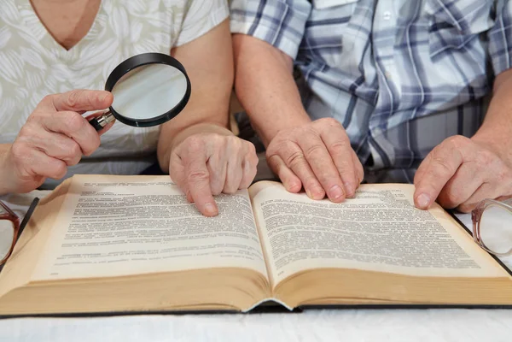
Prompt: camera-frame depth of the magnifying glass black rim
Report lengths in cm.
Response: approximately 67.2 cm

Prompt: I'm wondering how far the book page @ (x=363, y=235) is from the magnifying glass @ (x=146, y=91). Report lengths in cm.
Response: approximately 21.9 cm

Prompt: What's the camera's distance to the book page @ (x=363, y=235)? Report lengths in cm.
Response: approximately 68.7 cm

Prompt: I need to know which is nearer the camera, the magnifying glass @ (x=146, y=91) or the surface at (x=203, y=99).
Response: the magnifying glass @ (x=146, y=91)

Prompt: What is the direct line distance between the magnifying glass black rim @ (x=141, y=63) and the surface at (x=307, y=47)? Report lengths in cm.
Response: approximately 34.2 cm

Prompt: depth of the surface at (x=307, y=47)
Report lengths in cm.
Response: approximately 97.1 cm

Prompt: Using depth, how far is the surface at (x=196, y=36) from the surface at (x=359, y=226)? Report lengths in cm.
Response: approximately 29.1 cm

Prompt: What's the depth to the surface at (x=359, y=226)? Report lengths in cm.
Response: approximately 70.3 cm

